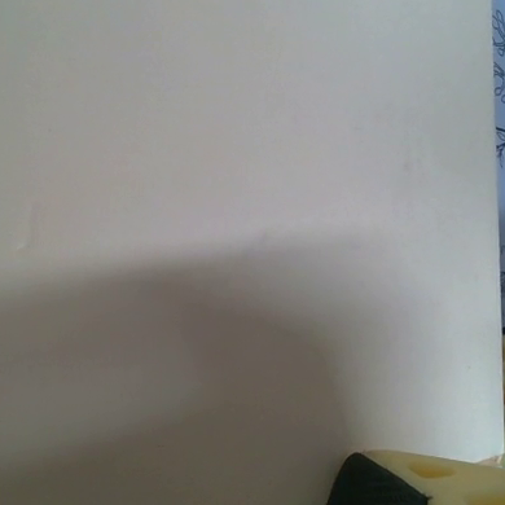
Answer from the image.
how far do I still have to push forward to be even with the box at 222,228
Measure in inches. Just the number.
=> 0.2
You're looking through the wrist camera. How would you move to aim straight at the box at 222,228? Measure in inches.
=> right: 0.1, then up: 1.8
